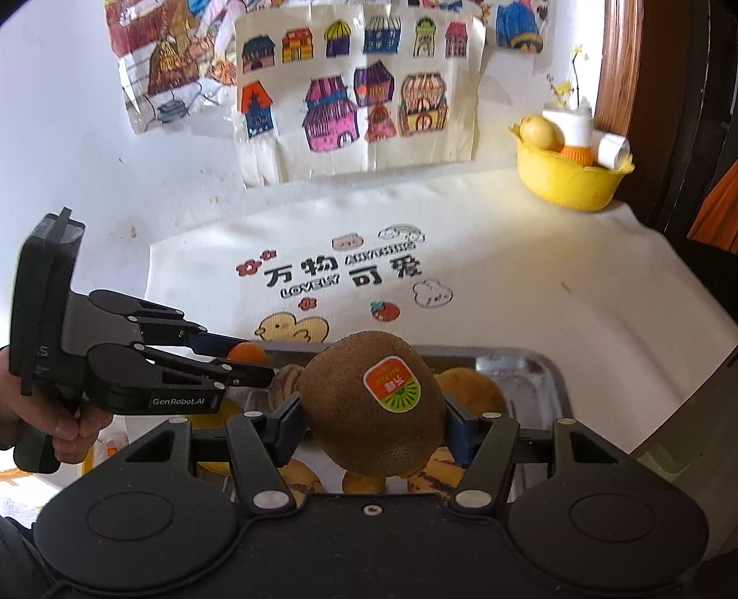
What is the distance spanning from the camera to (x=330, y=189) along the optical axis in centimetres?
49.8

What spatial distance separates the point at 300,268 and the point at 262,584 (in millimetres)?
372

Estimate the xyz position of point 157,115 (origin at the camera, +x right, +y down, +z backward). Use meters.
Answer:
(-0.286, -0.269, -0.333)

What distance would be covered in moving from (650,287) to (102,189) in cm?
77.6

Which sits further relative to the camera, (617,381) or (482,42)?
(482,42)

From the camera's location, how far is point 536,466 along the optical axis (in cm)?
20.6

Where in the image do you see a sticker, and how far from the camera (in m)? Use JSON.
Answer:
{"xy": [393, 384], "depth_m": 0.112}

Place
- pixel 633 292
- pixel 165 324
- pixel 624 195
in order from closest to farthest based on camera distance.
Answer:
pixel 165 324 → pixel 633 292 → pixel 624 195

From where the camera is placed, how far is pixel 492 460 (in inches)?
2.76

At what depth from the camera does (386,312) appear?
33.7 centimetres

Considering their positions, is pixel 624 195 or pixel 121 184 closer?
pixel 121 184

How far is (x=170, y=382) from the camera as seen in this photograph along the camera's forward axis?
172mm

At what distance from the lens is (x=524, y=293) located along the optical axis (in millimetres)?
344

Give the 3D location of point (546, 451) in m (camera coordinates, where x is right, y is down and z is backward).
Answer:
(0.049, 0.038, -0.083)

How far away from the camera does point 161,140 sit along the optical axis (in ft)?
1.188

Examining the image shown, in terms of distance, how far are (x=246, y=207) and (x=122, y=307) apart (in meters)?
0.320

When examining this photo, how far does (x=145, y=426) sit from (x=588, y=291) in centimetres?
47.8

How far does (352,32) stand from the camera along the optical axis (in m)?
0.332
